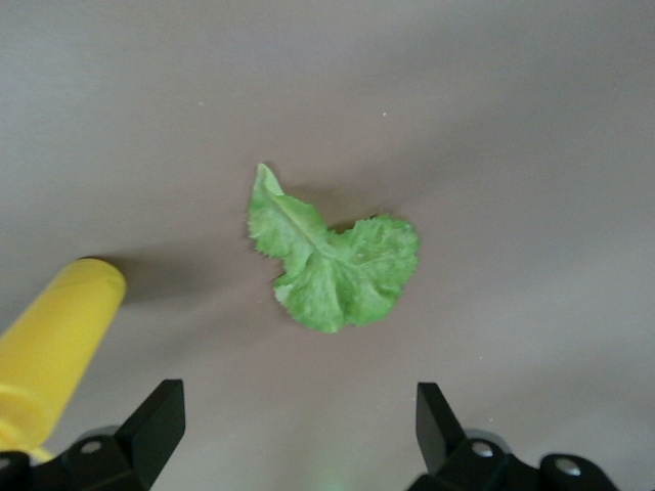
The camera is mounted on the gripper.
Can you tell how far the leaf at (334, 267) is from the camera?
332 mm.

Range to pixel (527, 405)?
The depth is 474 mm.

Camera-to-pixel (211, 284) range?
That's 330 mm.

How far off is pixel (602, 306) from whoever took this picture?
425 mm, roughly.

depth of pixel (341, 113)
I'd estimate 289 mm.

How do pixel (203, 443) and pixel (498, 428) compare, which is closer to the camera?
Pixel (203, 443) is closer.

